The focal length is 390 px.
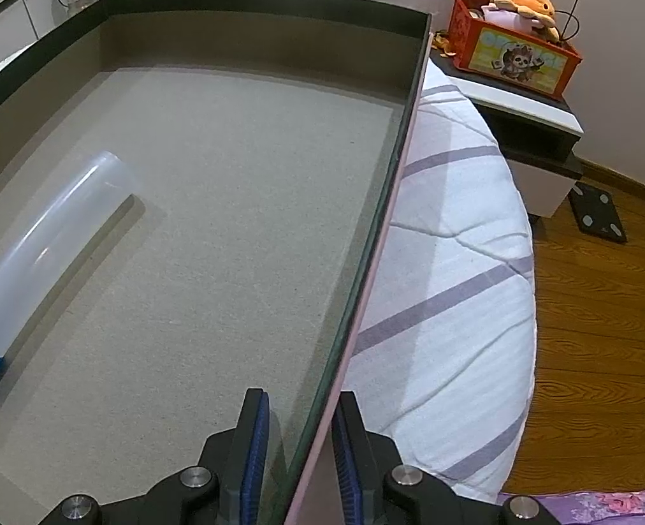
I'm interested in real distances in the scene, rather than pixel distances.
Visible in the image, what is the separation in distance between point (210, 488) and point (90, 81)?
11.39 inches

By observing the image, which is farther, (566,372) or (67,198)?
(566,372)

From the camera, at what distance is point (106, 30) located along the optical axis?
0.228 metres

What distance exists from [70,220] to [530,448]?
986 mm

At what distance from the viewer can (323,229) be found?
0.545ft

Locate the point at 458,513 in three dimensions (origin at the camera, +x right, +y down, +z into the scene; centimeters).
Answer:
(2.8, 4.8, 6.2)

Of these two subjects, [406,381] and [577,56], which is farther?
[577,56]

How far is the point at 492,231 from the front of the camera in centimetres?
17.8

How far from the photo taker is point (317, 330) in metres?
0.142

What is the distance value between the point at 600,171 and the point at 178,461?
5.713 feet

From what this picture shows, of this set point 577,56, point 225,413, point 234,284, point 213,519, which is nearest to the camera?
point 213,519

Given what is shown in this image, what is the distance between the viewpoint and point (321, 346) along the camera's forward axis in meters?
0.139

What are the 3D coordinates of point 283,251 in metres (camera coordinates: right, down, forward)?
(-0.016, -0.005, 0.159)

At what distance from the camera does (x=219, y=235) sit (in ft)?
0.532

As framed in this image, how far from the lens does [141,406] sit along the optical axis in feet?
0.398

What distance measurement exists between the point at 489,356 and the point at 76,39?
1.037ft

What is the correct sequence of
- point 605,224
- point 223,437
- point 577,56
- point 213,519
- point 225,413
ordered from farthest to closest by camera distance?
point 605,224 > point 577,56 > point 225,413 > point 223,437 > point 213,519

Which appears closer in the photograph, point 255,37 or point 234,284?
point 234,284

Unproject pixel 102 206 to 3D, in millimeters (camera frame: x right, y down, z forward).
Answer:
(-96, -27, 153)

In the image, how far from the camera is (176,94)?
0.220 m

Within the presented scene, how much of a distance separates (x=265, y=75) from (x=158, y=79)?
0.074 metres

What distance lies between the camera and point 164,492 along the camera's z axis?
6.6cm

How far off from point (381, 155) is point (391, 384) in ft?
0.373
